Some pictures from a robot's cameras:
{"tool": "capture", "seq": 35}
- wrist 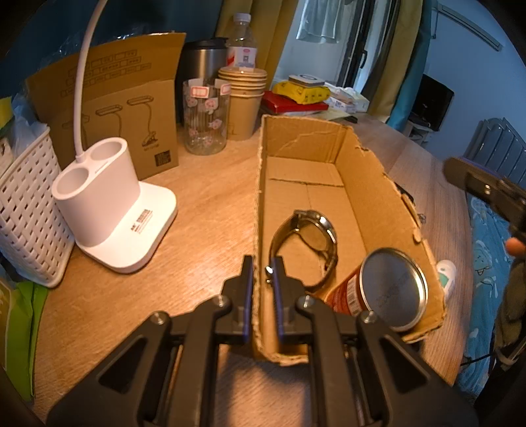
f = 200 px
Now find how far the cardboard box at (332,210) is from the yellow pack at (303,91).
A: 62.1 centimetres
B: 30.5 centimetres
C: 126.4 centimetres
B: 30.5 centimetres
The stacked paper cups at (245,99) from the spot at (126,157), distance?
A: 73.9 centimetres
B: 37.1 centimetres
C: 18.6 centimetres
C: 18.6 centimetres
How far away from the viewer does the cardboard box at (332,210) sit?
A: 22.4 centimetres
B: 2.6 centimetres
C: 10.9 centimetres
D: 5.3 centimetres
A: 22.4 centimetres
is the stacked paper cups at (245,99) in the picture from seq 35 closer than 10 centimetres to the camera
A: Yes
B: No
B: No
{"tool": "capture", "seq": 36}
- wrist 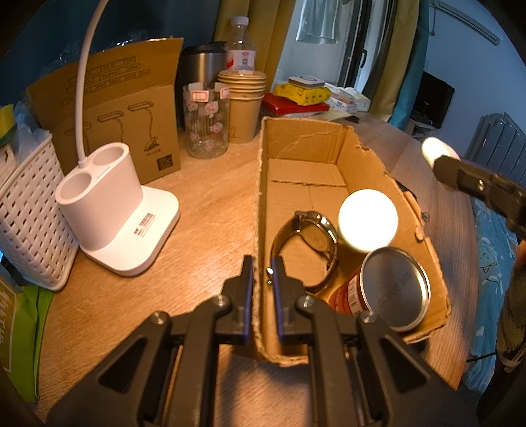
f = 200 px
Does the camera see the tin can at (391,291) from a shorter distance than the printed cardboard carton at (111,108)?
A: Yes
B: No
A: Yes
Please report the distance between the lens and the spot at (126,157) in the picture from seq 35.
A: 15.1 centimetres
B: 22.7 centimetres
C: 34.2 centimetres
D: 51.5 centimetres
A: 15.1 centimetres
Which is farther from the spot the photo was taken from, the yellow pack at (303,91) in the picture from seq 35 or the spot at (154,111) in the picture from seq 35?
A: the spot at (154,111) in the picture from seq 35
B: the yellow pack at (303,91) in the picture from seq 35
B: the yellow pack at (303,91) in the picture from seq 35
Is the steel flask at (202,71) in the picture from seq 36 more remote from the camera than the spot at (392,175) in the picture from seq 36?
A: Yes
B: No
B: No
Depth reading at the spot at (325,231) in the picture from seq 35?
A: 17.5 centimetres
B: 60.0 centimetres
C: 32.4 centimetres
A: 17.5 centimetres
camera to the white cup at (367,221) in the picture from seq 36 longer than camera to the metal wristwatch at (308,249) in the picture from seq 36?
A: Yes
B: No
B: No
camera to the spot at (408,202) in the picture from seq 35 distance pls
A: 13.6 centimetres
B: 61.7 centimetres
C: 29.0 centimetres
A: 13.6 centimetres
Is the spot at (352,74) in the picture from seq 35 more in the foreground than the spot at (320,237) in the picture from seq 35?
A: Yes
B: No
B: No
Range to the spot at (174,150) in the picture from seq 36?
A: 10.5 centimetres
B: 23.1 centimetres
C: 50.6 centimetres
B: 23.1 centimetres
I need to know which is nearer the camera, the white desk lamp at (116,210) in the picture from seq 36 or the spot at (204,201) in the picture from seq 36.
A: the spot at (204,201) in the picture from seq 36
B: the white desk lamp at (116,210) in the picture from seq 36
B: the white desk lamp at (116,210) in the picture from seq 36
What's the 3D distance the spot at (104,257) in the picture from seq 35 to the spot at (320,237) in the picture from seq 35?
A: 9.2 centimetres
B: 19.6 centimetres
B: 19.6 centimetres
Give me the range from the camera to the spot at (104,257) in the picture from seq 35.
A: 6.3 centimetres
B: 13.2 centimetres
B: 13.2 centimetres
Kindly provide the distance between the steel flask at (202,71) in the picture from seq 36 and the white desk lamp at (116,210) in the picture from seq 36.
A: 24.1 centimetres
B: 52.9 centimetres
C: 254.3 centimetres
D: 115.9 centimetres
A: 24.1 centimetres
